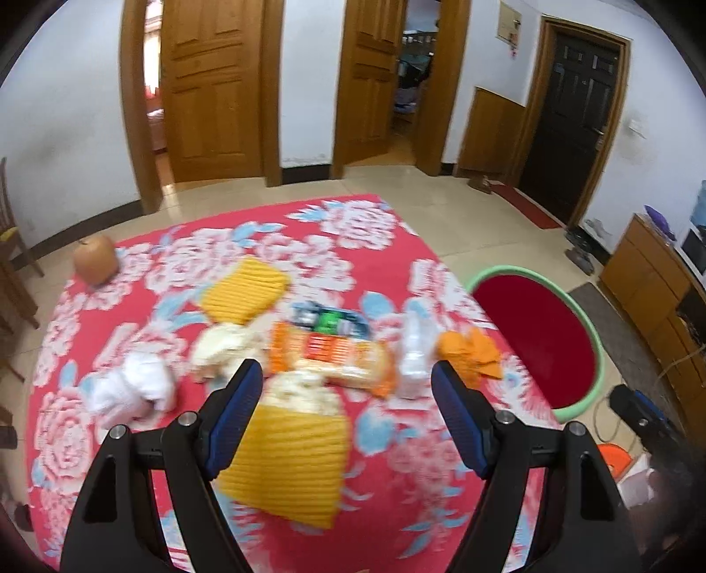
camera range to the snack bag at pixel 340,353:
0.20 m
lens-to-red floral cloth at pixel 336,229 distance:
0.36 m
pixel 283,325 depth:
0.23 m
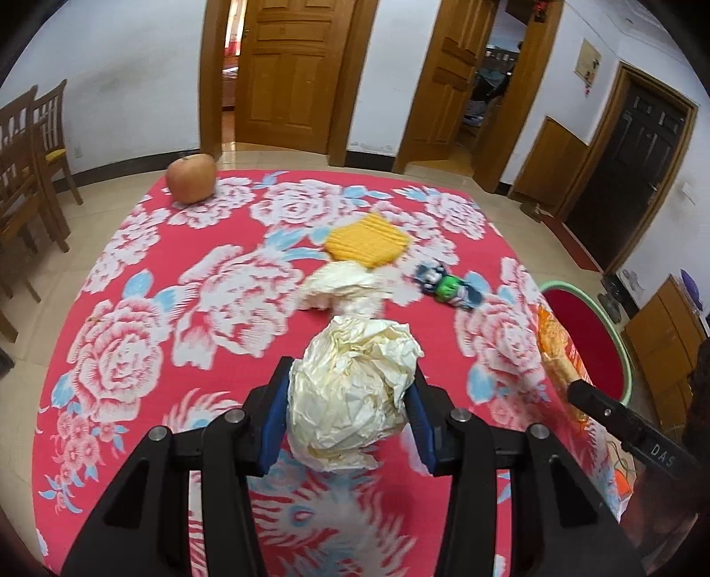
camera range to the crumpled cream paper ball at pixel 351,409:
0.08 m
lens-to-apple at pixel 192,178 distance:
0.26 m
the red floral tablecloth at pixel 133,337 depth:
0.17 m
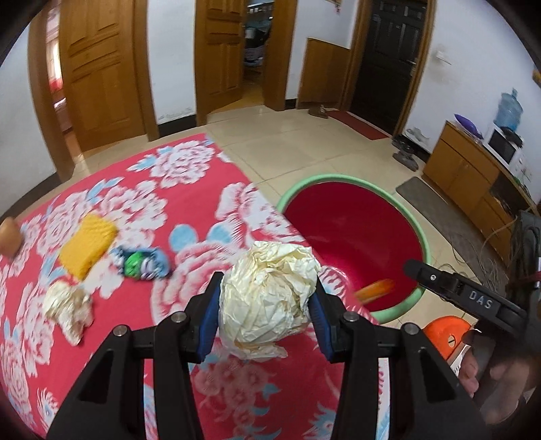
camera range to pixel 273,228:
0.23 m
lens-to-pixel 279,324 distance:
0.09 m
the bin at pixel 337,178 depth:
0.33 m
